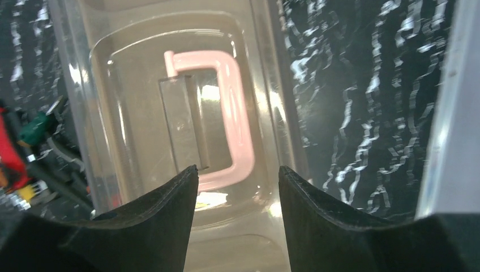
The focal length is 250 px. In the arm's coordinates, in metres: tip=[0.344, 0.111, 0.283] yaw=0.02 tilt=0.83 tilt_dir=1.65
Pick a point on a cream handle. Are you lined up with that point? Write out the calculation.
Cream handle: pixel (241, 141)
Going straight down, the gripper lands at: (241, 158)
Offset right in the image: about -0.001 m
Offset up in the image: about 0.014 m
Image right, in the arm's axes = (cos(yaw), sin(yaw)) = (cos(0.02), sin(0.02)) = (1.000, 0.020)
Image up, in the arm's axes = (-sin(yaw), cos(yaw)) = (-0.020, 1.000)
Move = offset right * image right + offset up * image up = -0.001 * (1.000, 0.020) + 0.014 * (-0.020, 1.000) = (-0.001, 0.014) m
Goal = tip + move = (0.344, 0.111) + (-0.001, 0.014) = (0.343, 0.125) m
Distance to move = sqrt((-0.001)^2 + 0.014^2) = 0.014 m
Lined up (within 0.02 m)? 0.014 < 0.02, so yes
